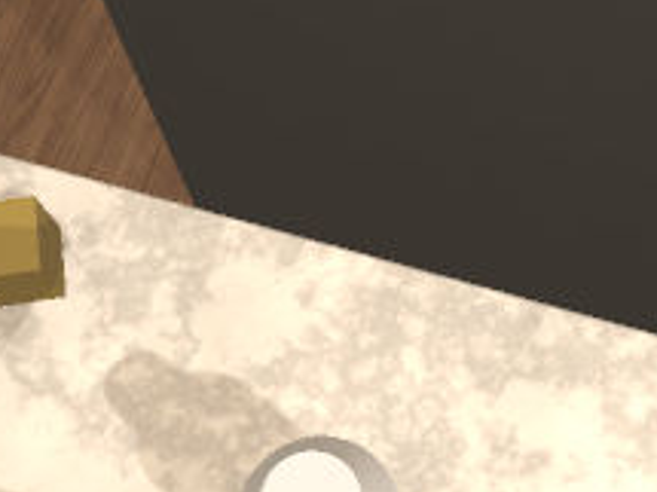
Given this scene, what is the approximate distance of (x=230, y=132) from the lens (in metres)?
1.169

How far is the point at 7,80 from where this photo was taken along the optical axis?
160.1 centimetres

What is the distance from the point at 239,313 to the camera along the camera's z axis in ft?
1.446

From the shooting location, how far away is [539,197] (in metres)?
1.063

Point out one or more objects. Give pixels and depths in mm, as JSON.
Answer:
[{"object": "cube", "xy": [7, 252], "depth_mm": 420}]

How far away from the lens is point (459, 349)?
1.405ft

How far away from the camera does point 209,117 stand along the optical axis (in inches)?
45.27

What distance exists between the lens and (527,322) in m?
0.432
